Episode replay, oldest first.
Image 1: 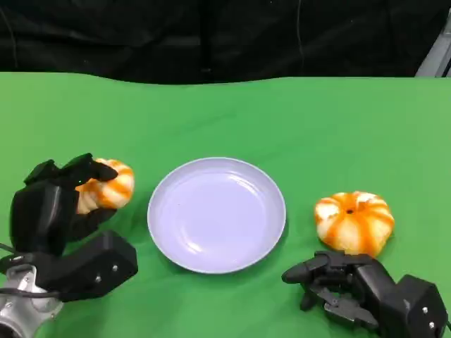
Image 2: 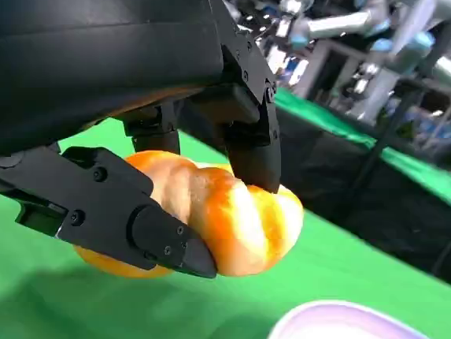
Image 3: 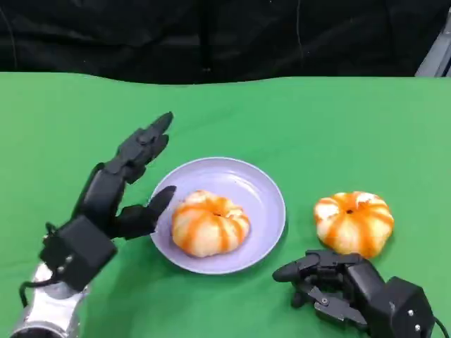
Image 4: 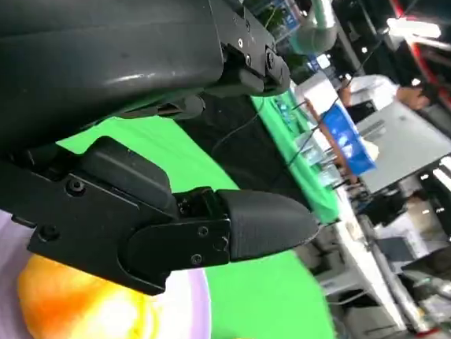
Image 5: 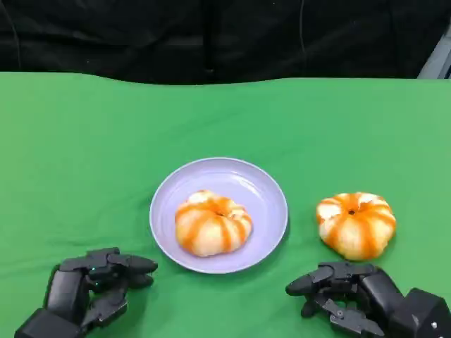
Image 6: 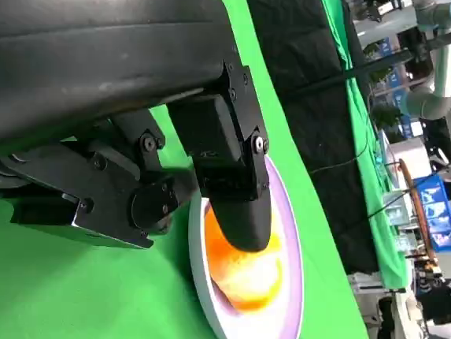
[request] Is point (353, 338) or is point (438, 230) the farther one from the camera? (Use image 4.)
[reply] Point (438, 230), it's more distant.
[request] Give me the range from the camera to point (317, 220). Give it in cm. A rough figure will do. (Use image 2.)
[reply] 42 centimeters, roughly.
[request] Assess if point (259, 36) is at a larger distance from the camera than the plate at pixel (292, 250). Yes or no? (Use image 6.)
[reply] Yes.
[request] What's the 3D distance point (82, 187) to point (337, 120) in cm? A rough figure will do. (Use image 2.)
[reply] I'd say 95 centimeters.
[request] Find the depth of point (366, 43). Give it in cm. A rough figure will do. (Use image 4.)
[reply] Depth: 537 centimeters.
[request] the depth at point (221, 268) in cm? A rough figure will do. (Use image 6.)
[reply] Maybe 21 centimeters.
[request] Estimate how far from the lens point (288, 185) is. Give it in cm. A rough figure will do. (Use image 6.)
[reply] Its depth is about 45 centimeters.
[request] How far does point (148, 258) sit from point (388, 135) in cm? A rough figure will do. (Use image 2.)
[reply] About 71 centimeters, straight-line.
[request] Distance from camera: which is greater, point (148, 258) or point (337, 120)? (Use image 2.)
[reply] I think point (337, 120).
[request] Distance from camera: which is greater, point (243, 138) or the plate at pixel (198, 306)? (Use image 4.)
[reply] Point (243, 138) is farther.
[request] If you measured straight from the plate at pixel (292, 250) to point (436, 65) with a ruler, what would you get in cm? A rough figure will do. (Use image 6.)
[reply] Just about 135 centimeters.
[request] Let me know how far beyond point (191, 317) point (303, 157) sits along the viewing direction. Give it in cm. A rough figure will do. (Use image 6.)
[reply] Estimated 70 centimeters.
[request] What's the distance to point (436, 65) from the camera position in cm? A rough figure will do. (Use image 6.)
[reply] Its depth is about 129 centimeters.
